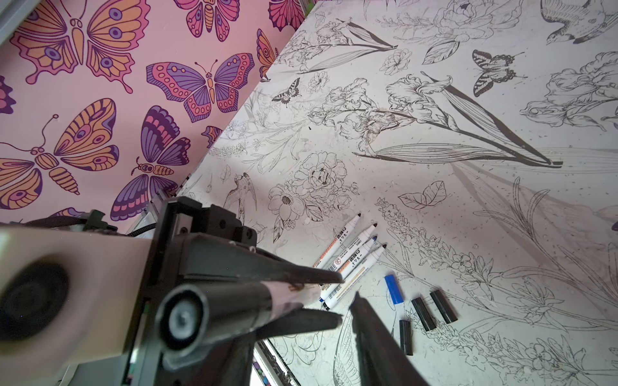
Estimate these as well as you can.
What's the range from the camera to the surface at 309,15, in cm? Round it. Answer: 66cm
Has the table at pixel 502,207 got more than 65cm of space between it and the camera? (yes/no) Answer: No
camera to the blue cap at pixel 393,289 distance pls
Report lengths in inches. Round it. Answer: 12in
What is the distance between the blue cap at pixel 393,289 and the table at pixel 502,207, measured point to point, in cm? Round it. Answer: 17cm
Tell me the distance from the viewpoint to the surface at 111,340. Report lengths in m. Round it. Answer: 0.09m
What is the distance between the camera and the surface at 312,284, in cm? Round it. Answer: 11cm
